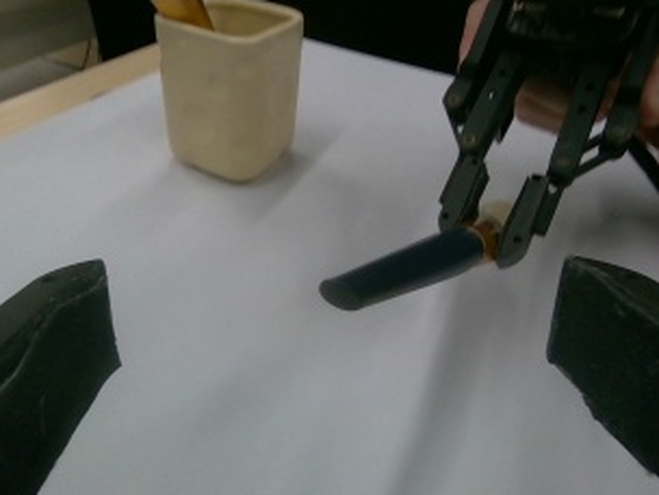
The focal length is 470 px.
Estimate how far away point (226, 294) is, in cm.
27.6
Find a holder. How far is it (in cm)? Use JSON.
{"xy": [230, 87], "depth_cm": 30.3}
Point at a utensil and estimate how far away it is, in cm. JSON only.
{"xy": [406, 270], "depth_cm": 16.6}
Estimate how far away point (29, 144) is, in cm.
37.7
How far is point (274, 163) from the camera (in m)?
0.382
